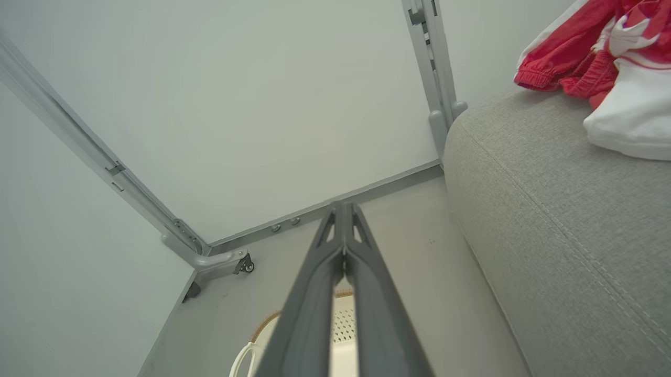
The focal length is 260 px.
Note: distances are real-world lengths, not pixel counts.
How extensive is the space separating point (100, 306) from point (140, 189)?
37.6 centimetres

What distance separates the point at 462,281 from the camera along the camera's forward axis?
54.6 centimetres

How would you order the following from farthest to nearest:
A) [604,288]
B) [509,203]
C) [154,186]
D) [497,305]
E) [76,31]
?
[154,186] → [76,31] → [497,305] → [509,203] → [604,288]

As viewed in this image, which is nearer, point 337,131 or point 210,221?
point 337,131

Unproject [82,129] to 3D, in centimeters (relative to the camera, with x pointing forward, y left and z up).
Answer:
(71.4, 73.6, 16.9)

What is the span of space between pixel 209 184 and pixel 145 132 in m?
0.23

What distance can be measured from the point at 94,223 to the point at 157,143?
27.4cm

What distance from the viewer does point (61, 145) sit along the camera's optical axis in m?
0.62

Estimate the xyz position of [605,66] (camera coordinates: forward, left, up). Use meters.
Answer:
(0.253, -0.282, 0.127)

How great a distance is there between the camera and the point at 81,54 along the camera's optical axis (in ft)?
2.07

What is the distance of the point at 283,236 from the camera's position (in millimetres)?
962

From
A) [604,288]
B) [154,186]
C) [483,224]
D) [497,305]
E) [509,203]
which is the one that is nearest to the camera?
[604,288]

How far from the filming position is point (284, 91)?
0.69m

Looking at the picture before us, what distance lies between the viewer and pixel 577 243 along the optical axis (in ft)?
0.69

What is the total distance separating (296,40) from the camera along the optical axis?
24.75 inches

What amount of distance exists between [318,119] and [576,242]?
0.63 m

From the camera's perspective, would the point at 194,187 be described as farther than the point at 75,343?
Yes

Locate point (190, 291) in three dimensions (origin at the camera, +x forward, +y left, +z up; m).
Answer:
(0.894, 0.513, -0.369)

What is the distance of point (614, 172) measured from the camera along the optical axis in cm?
21.7

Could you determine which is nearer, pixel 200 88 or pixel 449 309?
pixel 449 309

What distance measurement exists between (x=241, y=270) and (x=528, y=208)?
32.70 inches

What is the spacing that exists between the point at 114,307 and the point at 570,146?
949 millimetres

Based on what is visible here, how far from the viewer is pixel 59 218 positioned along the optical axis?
0.58m
